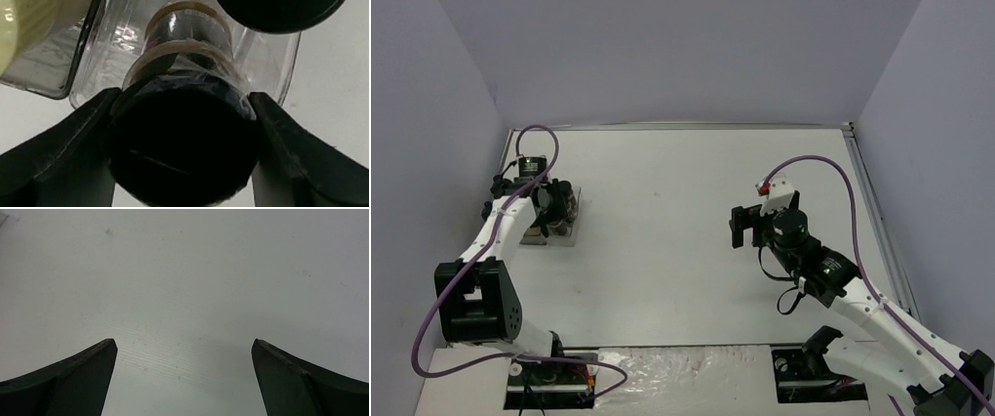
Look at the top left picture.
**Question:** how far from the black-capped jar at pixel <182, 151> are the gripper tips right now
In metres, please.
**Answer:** ~0.035 m

